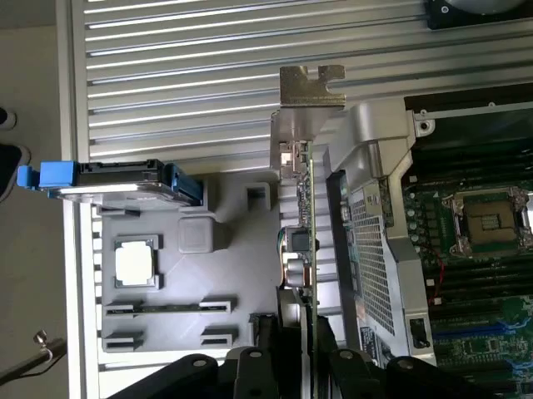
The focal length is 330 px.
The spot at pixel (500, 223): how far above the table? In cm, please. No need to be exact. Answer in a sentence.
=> Its height is 2 centimeters.
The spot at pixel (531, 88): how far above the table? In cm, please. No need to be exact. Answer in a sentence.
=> It's 17 centimeters up.
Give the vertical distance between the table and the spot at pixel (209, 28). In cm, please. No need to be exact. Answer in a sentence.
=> It's 0 centimeters up.
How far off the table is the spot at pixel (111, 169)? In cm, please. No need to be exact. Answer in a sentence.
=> It's 16 centimeters up.
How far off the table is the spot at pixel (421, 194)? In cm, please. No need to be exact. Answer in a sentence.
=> Its height is 2 centimeters.
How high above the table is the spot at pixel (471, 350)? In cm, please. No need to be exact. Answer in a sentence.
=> It's 2 centimeters up.
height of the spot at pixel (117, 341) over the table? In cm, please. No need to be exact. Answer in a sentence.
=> Its height is 3 centimeters.
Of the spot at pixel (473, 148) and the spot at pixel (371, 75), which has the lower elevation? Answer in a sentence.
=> It's the spot at pixel (371, 75).
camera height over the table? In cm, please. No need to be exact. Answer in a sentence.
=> The camera is at 40 centimeters.
